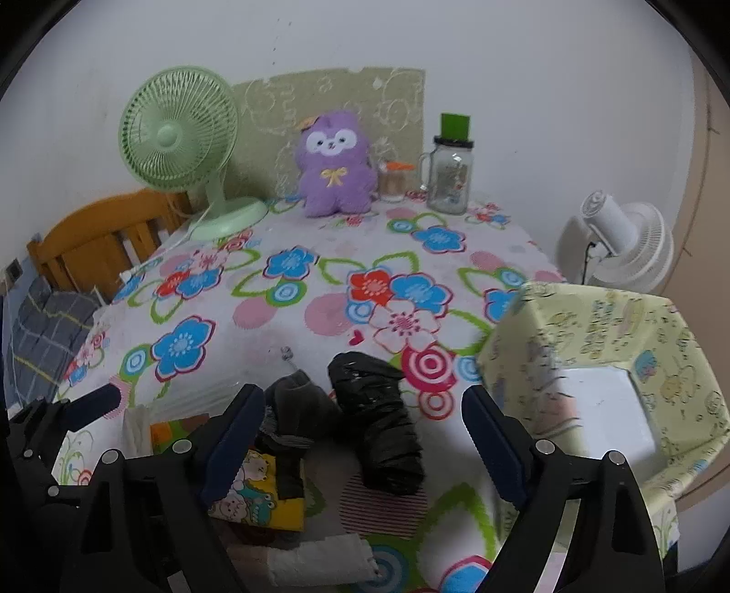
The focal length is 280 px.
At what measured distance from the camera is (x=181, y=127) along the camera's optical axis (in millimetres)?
276

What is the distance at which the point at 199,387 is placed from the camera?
0.735 ft

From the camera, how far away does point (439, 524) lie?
0.140 m

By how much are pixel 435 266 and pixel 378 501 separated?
0.916 feet

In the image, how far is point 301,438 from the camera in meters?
0.167

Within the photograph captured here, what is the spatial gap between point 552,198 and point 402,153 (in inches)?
16.59

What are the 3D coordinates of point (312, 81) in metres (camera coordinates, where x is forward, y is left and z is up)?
(0.417, 0.101, 0.464)

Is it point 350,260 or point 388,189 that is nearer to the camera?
point 350,260

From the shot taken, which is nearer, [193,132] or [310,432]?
[310,432]

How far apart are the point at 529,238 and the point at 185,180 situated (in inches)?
23.07

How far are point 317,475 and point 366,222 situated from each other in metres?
0.387

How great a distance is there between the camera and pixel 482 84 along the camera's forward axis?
0.407 meters

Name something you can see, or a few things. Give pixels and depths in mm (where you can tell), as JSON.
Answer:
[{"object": "white fan", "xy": [625, 247]}, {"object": "crumpled black plastic roll", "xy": [379, 424], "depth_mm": 170}, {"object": "cartoon pack", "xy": [256, 495], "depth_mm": 129}]

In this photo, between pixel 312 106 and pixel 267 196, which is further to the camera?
pixel 267 196

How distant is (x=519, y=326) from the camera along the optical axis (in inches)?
6.00

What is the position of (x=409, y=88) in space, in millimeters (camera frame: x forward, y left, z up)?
(432, -95, 456)

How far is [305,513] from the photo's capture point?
0.491ft

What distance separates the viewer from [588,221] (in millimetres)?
480
